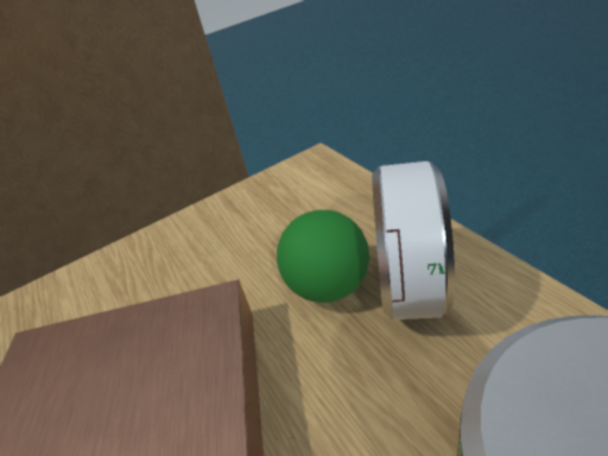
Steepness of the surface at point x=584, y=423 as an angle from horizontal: 0 degrees
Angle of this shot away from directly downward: 51 degrees
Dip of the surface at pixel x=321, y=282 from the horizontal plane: 78 degrees
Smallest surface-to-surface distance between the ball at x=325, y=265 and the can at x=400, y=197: 0.6 centimeters
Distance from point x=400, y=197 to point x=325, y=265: 5.8 centimeters
